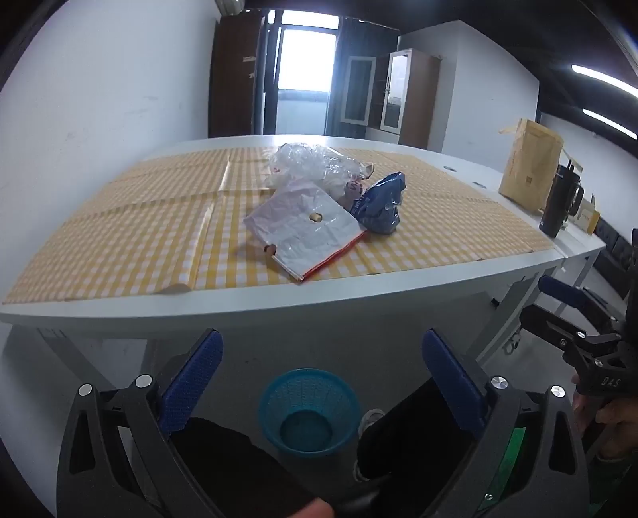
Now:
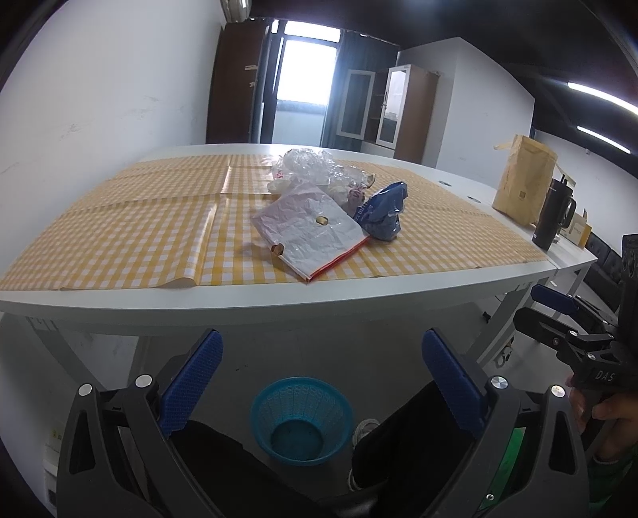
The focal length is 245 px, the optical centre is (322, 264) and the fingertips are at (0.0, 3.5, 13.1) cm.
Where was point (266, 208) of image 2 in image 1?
[260, 207]
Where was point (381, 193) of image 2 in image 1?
[377, 185]
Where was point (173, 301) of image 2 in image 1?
[169, 307]
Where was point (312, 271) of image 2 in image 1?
[304, 271]
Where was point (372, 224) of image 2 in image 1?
[369, 218]
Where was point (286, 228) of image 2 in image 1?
[279, 227]
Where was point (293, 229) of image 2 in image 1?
[286, 228]
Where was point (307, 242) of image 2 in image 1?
[300, 241]
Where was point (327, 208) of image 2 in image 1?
[321, 203]
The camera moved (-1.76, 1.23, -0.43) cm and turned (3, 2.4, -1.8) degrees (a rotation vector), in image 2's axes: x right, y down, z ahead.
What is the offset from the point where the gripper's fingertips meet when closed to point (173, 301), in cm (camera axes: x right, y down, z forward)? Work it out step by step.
In image 1: (169, 307)
Lens distortion: too large to triangulate
Depth by eye ≈ 18.9 cm
Right of the camera ≈ -13.4 cm
Down from the camera ≈ 3.4 cm
Offset = (right, down, depth) − fingertips = (-13.4, 3.4, 18.9) − (0.0, 3.5, 13.1) = (-13.4, -0.1, 5.8) cm
Between the fingers? no
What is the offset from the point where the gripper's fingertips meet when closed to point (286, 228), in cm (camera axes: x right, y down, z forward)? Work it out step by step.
In image 1: (279, 227)
Lens distortion: small
Corrected for the turn = (279, 227) rotated by (-3, -2.4, 1.8) degrees = (270, 238)
Parallax in x = 270 − 286 = -16 px
Pixels from centre = 270 − 322 = -52 px
Depth = (focal length × move right − pixels from centre × move ahead) / parallax = (245 × (-1.76) − (-52) × (-0.43)) / (-16) = (-431.2 − 22.36) / (-16) = -453.56 / (-16) = 28.3 cm
Right of the camera = (x − centre x) × depth / focal length = (286 − 322) × 28.3 / 245 = -4.2 cm
Down from the camera = (y − centre y) × depth / focal length = (228 − 264) × 28.3 / 245 = -4.2 cm
Offset = (right, down, depth) − fingertips = (-4.2, -4.2, 28.3) − (0.0, 3.5, 13.1) = (-4.2, -7.7, 15.2) cm
Between the fingers? no
